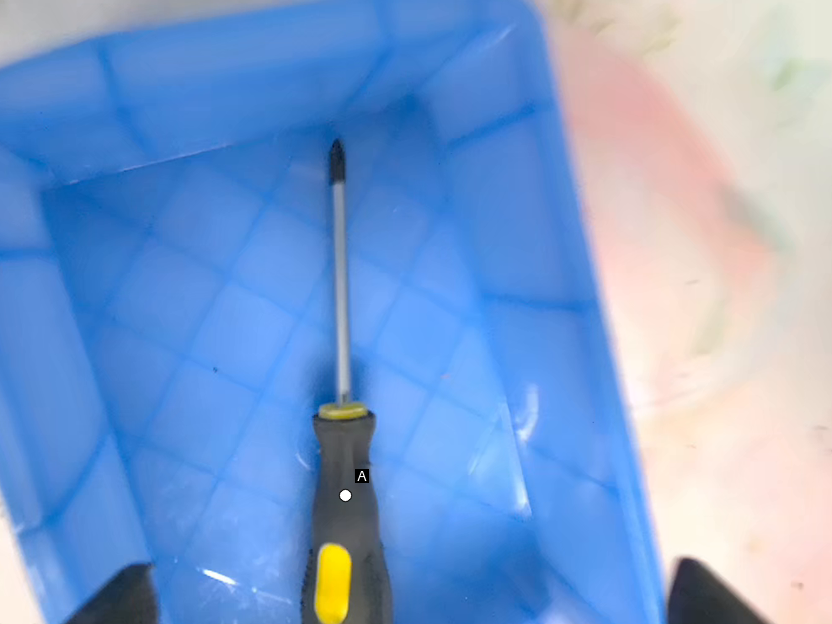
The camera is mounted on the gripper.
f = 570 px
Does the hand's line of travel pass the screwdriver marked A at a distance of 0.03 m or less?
no
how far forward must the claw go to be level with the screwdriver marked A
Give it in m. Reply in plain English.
Looks like 0.06 m.
